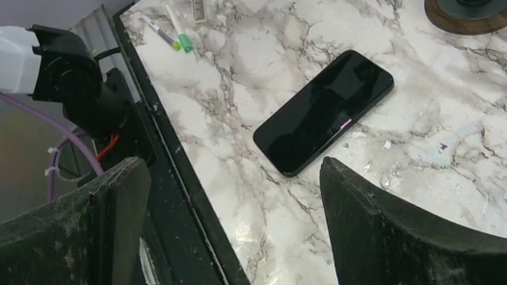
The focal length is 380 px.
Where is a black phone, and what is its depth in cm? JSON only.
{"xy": [341, 94], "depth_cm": 38.7}
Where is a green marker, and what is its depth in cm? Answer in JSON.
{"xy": [182, 37], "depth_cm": 53.9}
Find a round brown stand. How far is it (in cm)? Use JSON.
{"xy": [469, 9], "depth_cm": 37.4}
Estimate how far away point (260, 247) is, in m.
0.35
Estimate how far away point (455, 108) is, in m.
0.34
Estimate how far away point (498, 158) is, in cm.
30.6
